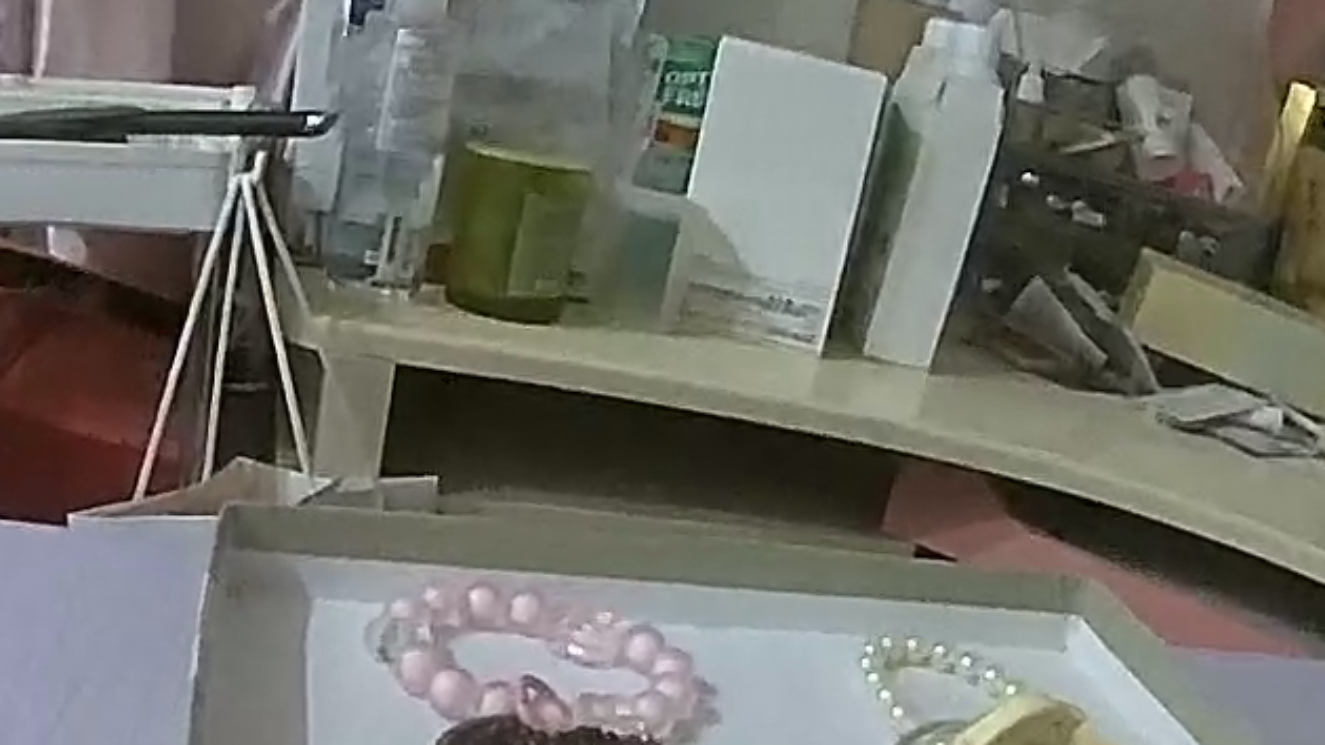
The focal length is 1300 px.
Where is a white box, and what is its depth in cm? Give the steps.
Position in the image: (789, 125)
Endpoints: (692, 180), (861, 215)
Size in pixels = √((861 - 692)² + (215 - 180)²) = 173 px
Physical size ≈ 10.9 cm
Distance from the camera = focal length · physical size / size in pixels = 1300 · 10.9 / 173 = 81.9 cm
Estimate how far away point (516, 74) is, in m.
0.729
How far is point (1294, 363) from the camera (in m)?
0.906
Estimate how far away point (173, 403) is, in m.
0.651
